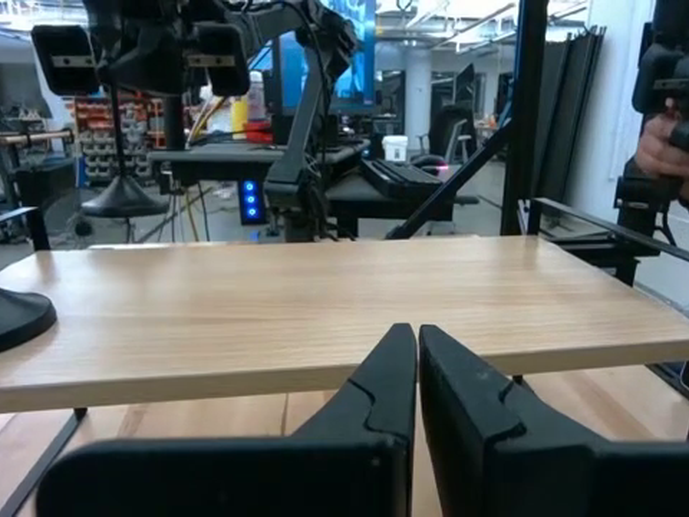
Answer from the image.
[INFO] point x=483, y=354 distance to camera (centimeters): 26.5
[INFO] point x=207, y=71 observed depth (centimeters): 47.2
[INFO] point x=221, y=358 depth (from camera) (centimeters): 25.9
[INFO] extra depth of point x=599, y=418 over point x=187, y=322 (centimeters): 12.6
